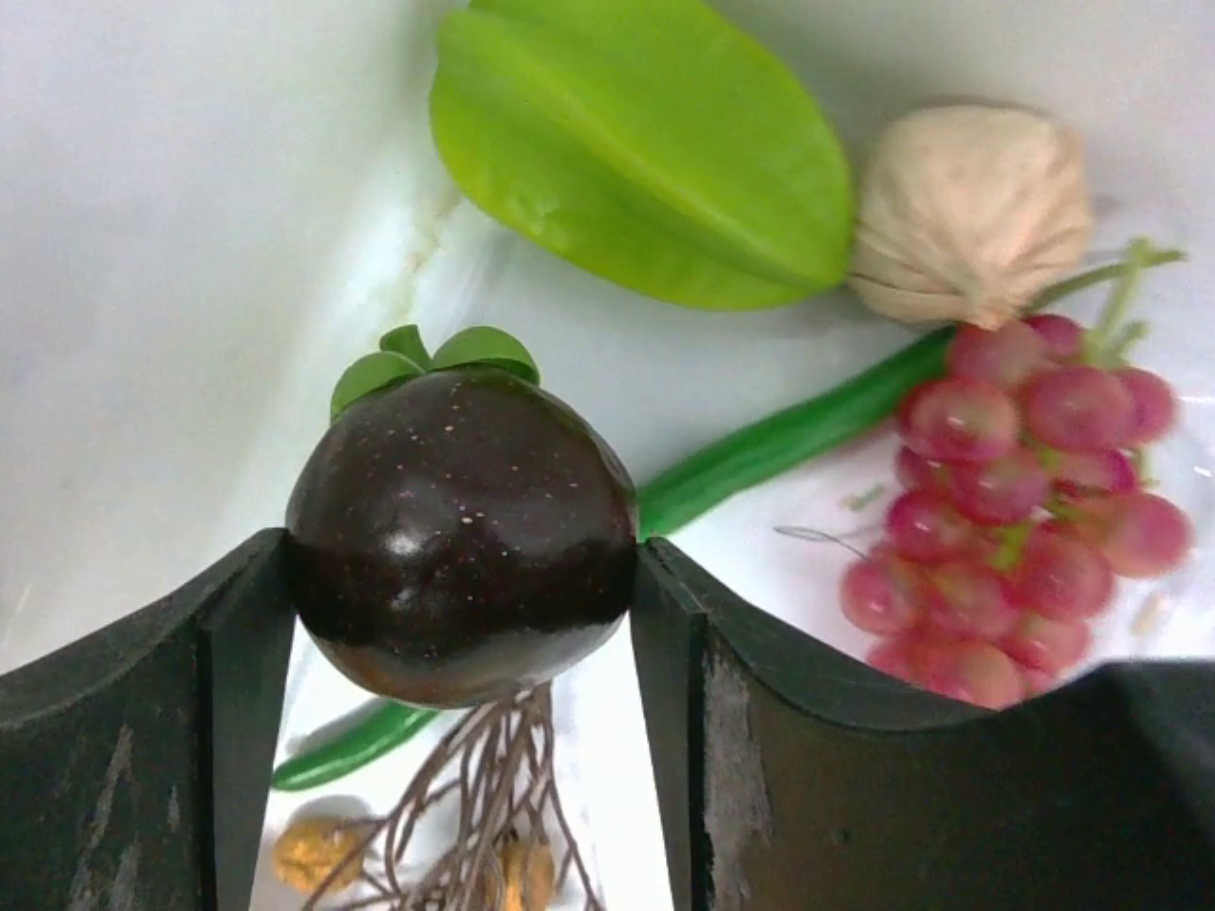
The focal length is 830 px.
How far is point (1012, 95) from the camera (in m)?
0.163
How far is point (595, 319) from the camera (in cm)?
20.8
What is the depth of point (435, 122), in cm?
18.0
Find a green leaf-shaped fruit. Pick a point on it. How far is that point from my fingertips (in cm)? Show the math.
Where the fingertips would meet: at (467, 555), depth ≈ 14.9 cm
Green leaf-shaped fruit: at (648, 143), depth ≈ 14.9 cm
Forward = object depth − fingertip depth = 14.9 − 14.9 = 0.0 cm
Right of the fingertips ≈ 3.3 cm
Down from the fingertips ≈ -7.5 cm
Total distance = √(forward² + right² + down²) = √(0.0² + 3.3² + (-7.5)²) = 8.2 cm
